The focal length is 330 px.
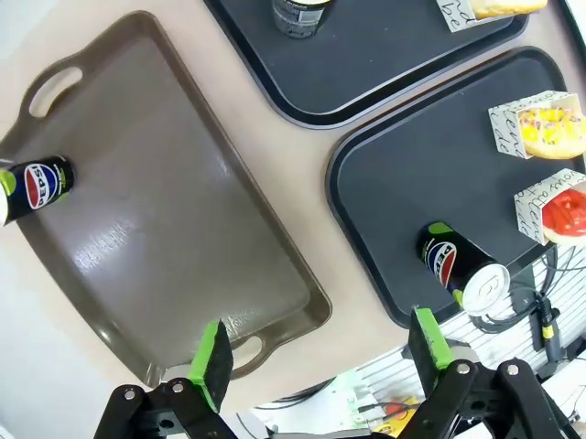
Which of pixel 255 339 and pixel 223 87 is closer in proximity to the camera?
pixel 223 87

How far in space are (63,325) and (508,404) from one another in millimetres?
517

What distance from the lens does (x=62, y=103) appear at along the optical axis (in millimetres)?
278

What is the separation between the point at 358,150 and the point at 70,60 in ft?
1.025

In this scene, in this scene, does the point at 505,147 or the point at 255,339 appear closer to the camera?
the point at 505,147

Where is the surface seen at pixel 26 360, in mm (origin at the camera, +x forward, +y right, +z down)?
(414, -488, 223)

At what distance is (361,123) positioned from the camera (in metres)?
0.313

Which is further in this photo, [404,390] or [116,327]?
[404,390]

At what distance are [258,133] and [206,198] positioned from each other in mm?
85

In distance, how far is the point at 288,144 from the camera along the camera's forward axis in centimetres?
31.8

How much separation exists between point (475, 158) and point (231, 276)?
30.8cm

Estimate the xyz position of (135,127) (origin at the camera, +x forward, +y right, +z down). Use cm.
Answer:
(29.7, -16.7, -11.1)

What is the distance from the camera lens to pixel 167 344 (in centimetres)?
39.9

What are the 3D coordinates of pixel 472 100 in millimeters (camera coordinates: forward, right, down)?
(306, 188, -148)

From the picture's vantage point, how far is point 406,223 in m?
0.354

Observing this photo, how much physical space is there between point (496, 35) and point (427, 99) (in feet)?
0.414

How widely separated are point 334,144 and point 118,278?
0.295m

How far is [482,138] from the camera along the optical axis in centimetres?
32.3

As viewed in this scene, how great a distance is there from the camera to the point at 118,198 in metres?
0.323

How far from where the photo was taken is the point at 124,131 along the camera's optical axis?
0.298 m

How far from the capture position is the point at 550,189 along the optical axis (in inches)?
12.62
